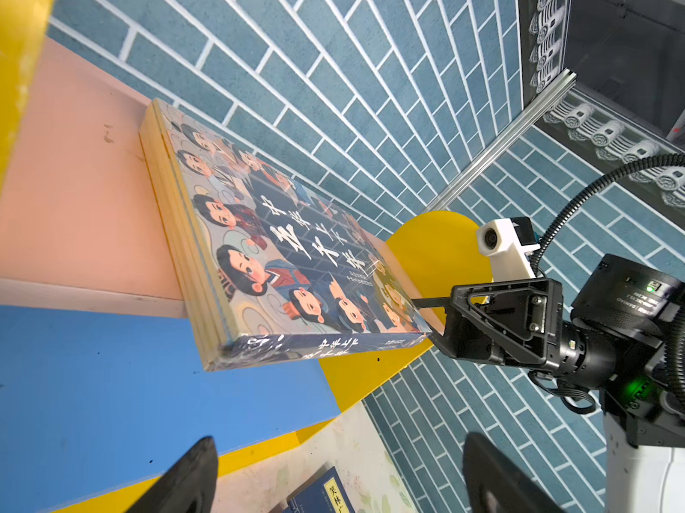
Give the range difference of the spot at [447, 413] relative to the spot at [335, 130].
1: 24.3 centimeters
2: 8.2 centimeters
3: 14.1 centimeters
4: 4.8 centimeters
1
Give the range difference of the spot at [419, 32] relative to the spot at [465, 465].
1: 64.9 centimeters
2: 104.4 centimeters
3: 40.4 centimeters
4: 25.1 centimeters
3
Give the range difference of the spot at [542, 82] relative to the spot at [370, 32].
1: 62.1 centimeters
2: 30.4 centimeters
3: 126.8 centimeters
2
